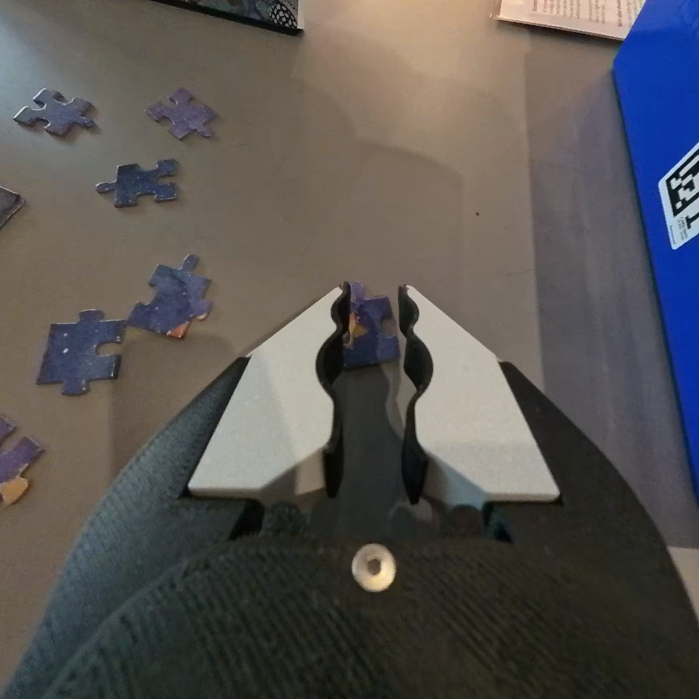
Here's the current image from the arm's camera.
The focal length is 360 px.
**Question:** how far away is the point at (x=220, y=385) from the point at (x=151, y=186)
[mm] Just the number.
**Answer:** 157

**Question:** Give me the depth of the point at (x=87, y=107). [mm] Just the number.
**Answer:** 207

**Question:** If I'm looking through this camera, how far away is the point at (x=121, y=104) (mm)? Just the number.
**Answer:** 207

**Question:** At what distance from the camera does the point at (x=629, y=199) appear (mm)? Just the number.
**Answer:** 178

**Question:** How far into the scene is the point at (x=324, y=384), counting from the camera (mm)? Just the number.
**Answer:** 92

**Question:** How far away does the point at (x=151, y=186) sit from the point where this was shot (mm)? Just the number.
**Answer:** 190

**Question:** How far from the camera would you say the point at (x=25, y=36) is (mm)? Just the number.
**Answer:** 226

